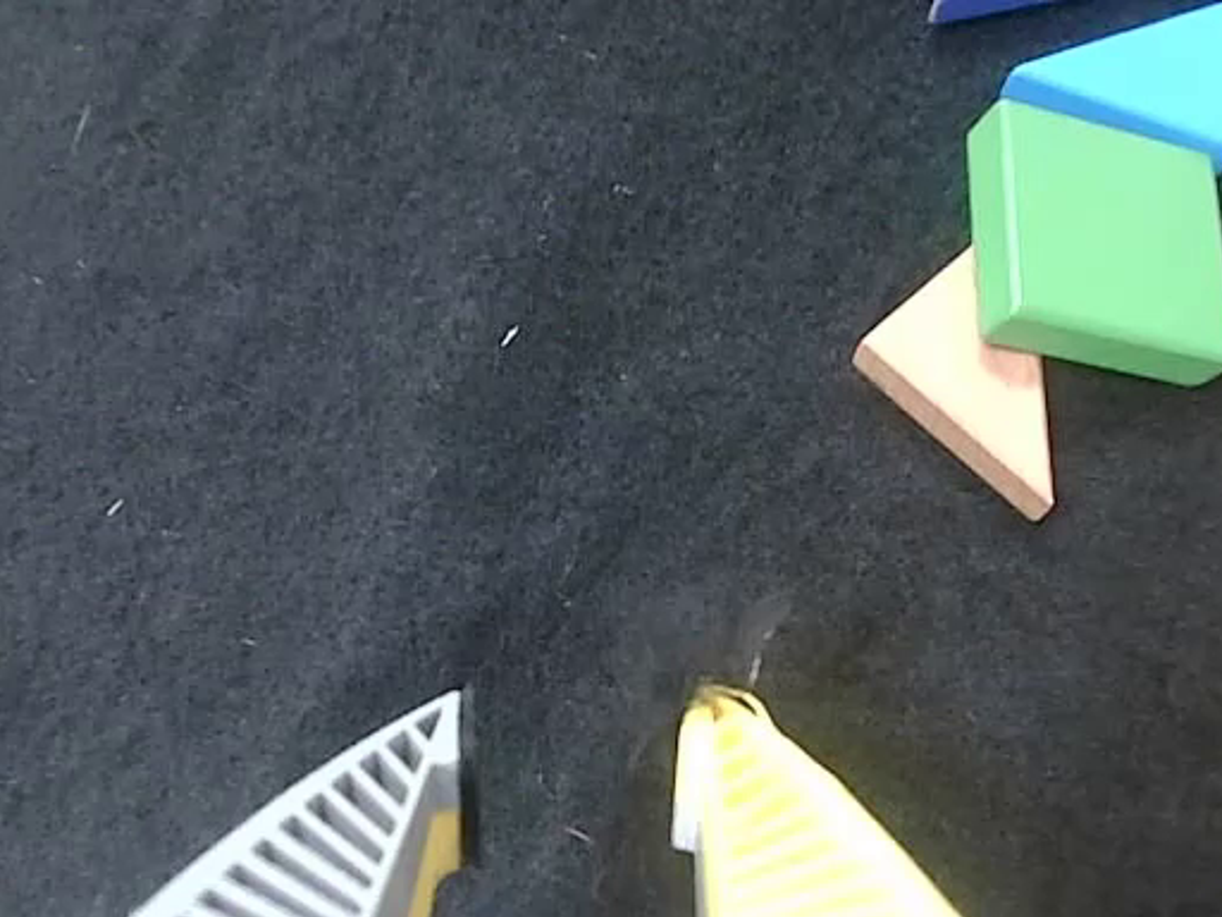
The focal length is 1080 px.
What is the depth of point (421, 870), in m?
0.111
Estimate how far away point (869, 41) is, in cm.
17.1
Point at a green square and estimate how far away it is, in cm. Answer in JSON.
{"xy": [1106, 239], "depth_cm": 14.4}
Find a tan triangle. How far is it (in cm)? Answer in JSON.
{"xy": [970, 383], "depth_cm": 14.8}
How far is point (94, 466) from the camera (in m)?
0.169
